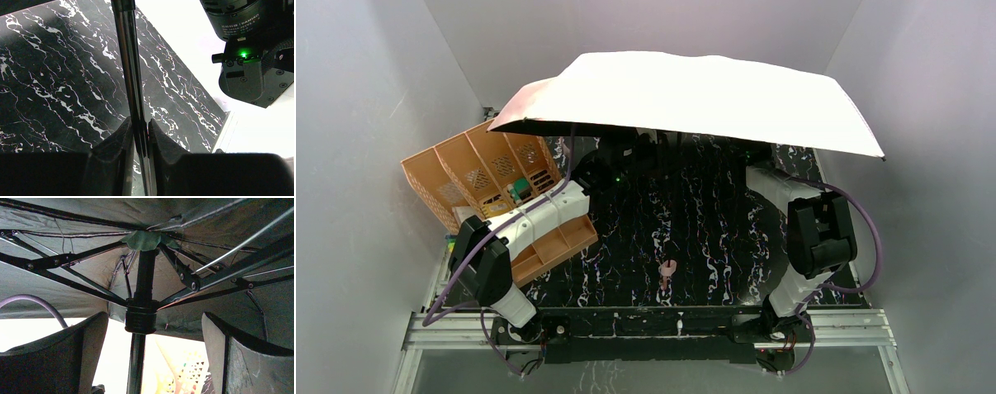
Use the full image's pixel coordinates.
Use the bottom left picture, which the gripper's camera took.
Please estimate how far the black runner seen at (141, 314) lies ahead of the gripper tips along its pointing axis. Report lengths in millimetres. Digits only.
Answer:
6
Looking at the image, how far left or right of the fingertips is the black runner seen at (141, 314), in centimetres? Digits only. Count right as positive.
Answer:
-1.1
